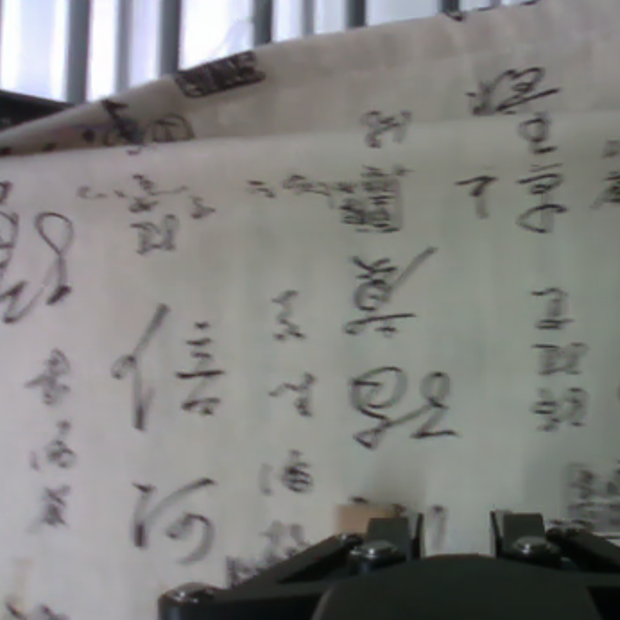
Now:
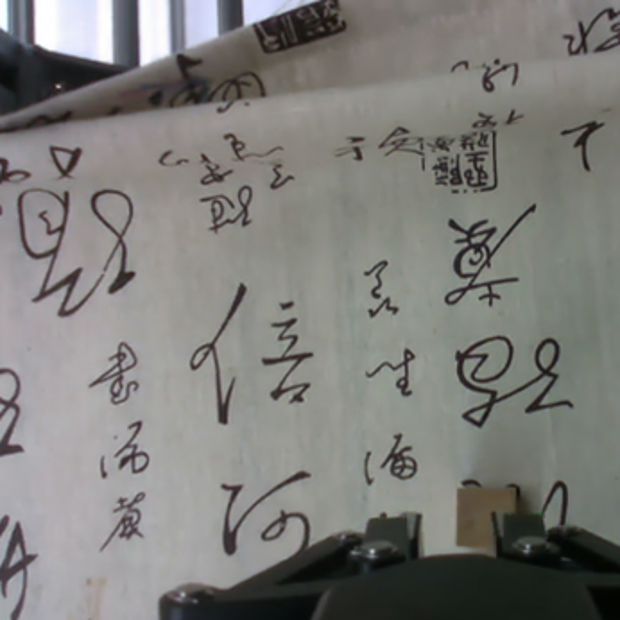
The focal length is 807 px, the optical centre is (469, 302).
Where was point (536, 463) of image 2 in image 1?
[420, 486]
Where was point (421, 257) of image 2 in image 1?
[326, 289]
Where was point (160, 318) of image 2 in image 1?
[90, 330]
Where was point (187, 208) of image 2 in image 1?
[119, 232]
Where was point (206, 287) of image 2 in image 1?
[132, 305]
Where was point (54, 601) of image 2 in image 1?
out of view
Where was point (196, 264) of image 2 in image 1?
[124, 284]
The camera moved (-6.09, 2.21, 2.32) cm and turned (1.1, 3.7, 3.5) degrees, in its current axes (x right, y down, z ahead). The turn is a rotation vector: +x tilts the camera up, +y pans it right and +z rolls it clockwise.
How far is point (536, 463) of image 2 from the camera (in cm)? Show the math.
In image 1: (420, 486)
Lens distortion: small
Without the rotation = (420, 486) rotated by (-1.1, -3.7, -3.5) degrees = (379, 508)
Parallax in x = 379 - 536 = -157 px
Pixels from centre = 379 - 469 = -90 px
Depth = (focal length * move right - pixels from centre * move ahead) / parallax = (807 * (-6.09) - (-90) * 2.32) / (-157) = (-4914.63 - (-208.8)) / (-157) = -4705.83 / (-157) = 30.0 cm
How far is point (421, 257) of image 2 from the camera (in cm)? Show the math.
In image 1: (326, 289)
Lens distortion: small
Without the rotation = (326, 289) rotated by (-1.1, -3.7, -3.5) degrees = (272, 315)
Parallax in x = 272 - 421 = -149 px
Pixels from centre = 272 - 469 = -197 px
Depth = (focal length * move right - pixels from centre * move ahead) / parallax = (807 * (-6.09) - (-197) * 2.32) / (-149) = (-4914.63 - (-457.04)) / (-149) = -4457.59 / (-149) = 29.9 cm
